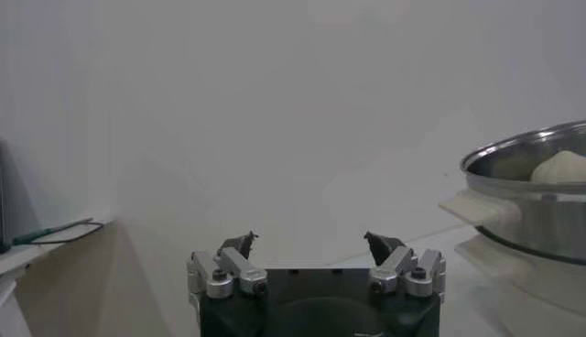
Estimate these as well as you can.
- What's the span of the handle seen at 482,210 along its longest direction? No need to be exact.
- 8 cm
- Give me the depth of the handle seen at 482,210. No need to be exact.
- 30 cm
